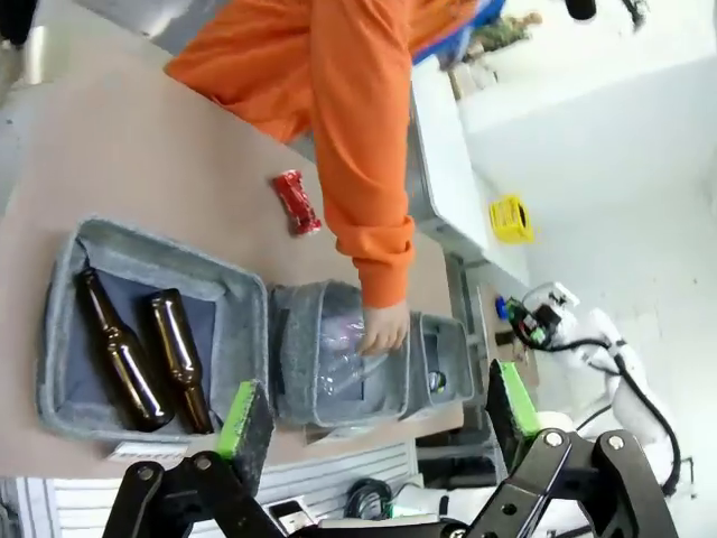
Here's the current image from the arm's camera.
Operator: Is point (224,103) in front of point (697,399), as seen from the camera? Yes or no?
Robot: Yes
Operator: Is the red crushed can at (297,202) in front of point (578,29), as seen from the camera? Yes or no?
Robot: Yes
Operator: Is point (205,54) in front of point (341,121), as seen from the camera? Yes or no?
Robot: No
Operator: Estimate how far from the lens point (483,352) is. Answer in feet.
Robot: 6.9 feet
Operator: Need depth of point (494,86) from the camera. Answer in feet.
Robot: 6.7 feet
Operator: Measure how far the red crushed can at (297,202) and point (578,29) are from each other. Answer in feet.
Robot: 10.0 feet
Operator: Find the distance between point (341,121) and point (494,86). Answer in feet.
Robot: 6.4 feet
